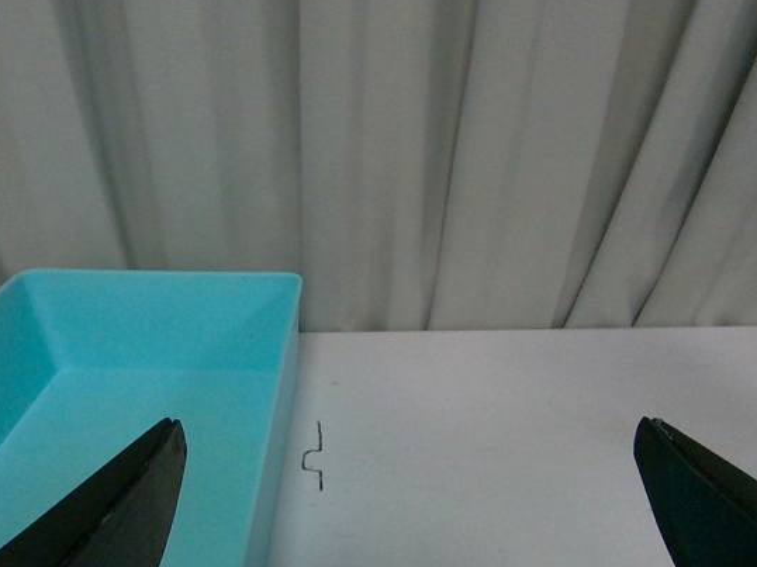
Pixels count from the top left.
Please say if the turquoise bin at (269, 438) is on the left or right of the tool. Left, that's it.
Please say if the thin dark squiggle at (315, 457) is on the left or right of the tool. Left, that's it.
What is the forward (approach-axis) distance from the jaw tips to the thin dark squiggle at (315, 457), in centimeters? Still 23.6 centimeters.
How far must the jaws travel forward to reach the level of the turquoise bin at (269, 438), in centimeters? 16.1 centimeters in the pointing direction.
